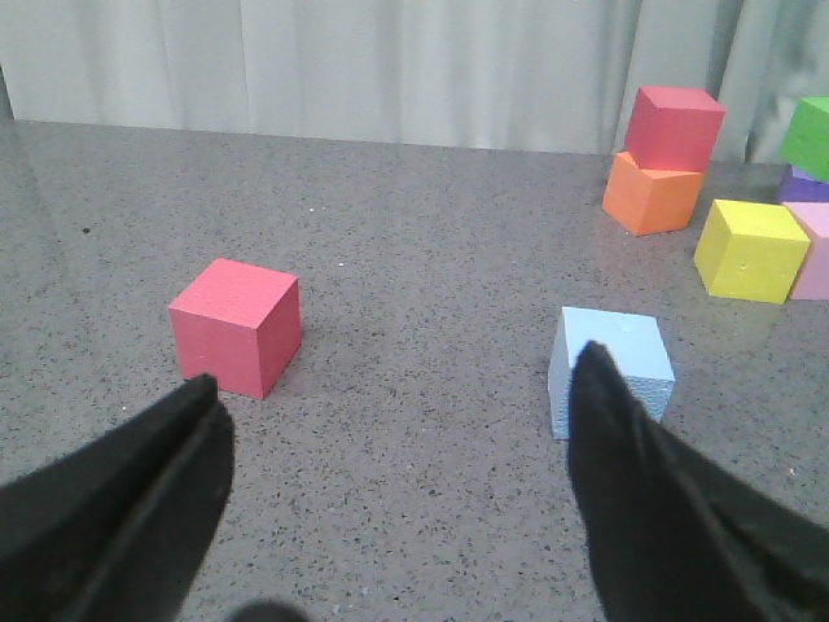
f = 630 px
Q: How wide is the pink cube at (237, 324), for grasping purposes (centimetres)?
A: The real-world width of the pink cube at (237, 324) is close to 9.2 centimetres.
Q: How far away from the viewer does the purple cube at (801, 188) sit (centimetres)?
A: In camera coordinates, the purple cube at (801, 188) has a depth of 60.4 centimetres.
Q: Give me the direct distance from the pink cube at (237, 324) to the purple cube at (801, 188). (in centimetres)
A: The vector from the pink cube at (237, 324) to the purple cube at (801, 188) has a length of 53.2 centimetres.
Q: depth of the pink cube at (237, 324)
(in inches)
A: In this image, the depth of the pink cube at (237, 324) is roughly 15.0 inches.
